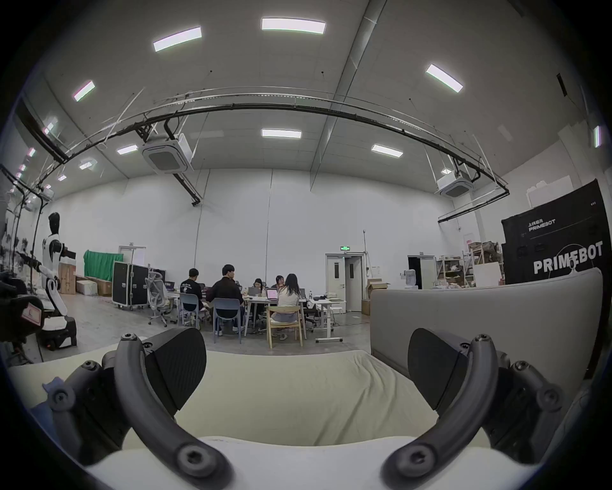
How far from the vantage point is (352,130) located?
4.860m

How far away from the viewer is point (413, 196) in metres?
7.899

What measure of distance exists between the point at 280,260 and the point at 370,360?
5.203m

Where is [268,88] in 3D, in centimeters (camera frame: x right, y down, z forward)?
(-91.8, -382.2, 328.1)

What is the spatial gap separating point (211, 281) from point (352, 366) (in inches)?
225.17

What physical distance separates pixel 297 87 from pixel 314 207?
4.215 meters

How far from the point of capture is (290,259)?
20.250 feet

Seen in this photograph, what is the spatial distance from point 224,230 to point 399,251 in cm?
694.4

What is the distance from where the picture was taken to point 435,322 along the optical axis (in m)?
0.659

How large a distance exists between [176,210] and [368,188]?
801.3cm

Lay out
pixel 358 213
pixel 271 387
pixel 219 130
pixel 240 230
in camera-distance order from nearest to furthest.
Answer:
pixel 271 387
pixel 219 130
pixel 240 230
pixel 358 213

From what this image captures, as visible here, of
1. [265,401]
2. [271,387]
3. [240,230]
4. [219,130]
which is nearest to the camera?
[265,401]

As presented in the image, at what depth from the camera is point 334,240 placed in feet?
21.675

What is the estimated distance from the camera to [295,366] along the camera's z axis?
105.3 centimetres

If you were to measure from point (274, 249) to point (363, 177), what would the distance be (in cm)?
499.0

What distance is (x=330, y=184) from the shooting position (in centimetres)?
711.1

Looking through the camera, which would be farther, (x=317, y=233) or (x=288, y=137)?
(x=317, y=233)

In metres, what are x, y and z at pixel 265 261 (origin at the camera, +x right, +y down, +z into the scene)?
(-1.362, 0.538, 5.993)

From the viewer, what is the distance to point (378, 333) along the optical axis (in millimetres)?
1155

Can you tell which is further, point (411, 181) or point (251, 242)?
point (411, 181)

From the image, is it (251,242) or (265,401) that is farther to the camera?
(251,242)

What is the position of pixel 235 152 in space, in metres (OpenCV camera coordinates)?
(-2.528, -3.341, 5.694)

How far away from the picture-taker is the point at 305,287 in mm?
6044
